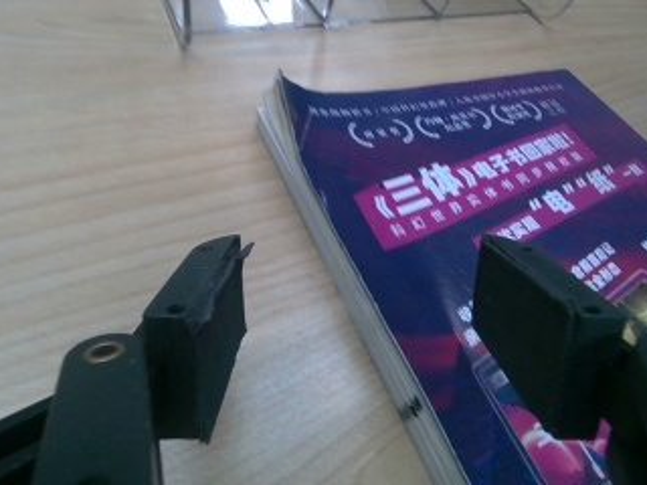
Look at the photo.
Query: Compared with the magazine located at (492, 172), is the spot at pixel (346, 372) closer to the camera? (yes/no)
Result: Yes
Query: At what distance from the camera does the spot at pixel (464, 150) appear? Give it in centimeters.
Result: 19 centimeters
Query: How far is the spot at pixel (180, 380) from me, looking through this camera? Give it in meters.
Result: 0.07 meters
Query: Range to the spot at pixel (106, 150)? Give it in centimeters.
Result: 17 centimeters
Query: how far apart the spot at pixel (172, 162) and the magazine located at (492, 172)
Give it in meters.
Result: 0.13 meters
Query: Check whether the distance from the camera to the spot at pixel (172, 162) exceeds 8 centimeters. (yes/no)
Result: Yes
